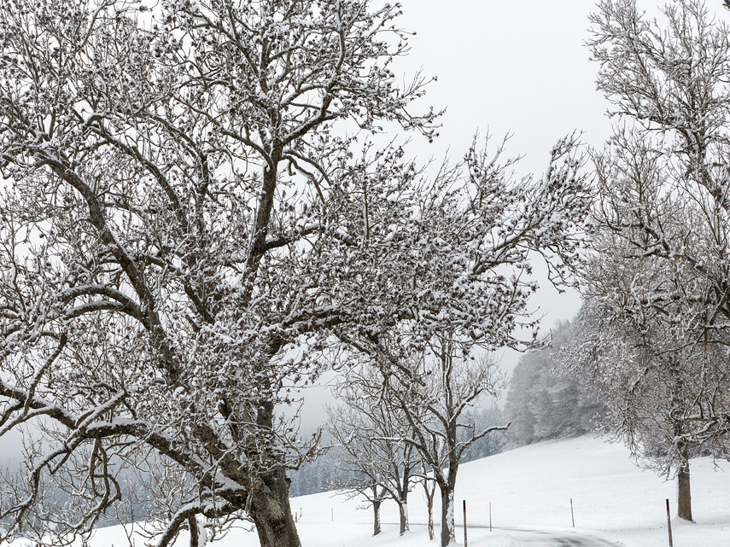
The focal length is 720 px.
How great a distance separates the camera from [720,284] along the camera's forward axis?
15.4 meters

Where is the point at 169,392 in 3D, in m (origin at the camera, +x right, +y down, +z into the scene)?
(-2.74, 1.66, 10.22)

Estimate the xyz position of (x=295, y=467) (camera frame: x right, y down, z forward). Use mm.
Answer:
(-1231, 3458, 13024)

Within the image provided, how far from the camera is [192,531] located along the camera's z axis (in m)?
13.0

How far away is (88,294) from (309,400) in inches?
179

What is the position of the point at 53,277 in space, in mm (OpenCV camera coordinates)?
(-4419, 55, 10341)

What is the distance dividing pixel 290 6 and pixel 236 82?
160 centimetres

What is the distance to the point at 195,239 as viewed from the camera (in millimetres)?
11254

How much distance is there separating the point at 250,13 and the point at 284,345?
565cm

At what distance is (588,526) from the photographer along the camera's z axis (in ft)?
127

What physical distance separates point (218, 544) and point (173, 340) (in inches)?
1512

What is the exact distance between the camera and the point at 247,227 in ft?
40.6

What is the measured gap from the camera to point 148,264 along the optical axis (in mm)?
12312

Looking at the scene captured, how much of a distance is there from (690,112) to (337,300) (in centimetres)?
1040

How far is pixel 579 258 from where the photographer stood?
12.9 m

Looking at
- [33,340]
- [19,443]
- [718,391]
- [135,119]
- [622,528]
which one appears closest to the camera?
[33,340]

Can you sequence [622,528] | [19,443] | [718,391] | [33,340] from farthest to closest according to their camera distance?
[622,528] > [718,391] > [19,443] > [33,340]

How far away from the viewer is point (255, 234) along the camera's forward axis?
40.0 feet

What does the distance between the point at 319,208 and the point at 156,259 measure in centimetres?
286

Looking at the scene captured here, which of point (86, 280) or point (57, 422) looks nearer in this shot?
point (86, 280)

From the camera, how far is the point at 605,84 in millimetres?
17267

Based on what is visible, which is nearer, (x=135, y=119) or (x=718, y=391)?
(x=135, y=119)
